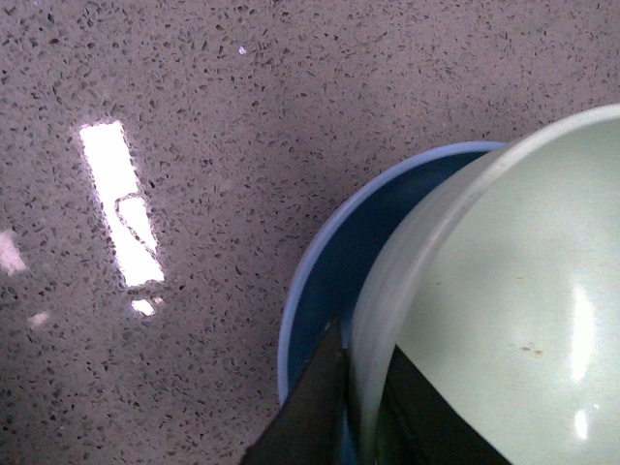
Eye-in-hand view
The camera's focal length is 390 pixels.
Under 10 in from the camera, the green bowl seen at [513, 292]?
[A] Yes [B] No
A
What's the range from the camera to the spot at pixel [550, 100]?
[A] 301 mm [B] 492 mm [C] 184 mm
C
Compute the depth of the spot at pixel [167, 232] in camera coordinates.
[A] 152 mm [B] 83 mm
A
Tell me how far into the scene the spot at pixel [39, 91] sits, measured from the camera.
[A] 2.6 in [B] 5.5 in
B
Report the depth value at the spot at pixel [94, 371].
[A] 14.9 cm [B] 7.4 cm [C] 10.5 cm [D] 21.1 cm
A
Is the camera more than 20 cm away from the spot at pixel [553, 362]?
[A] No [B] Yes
A
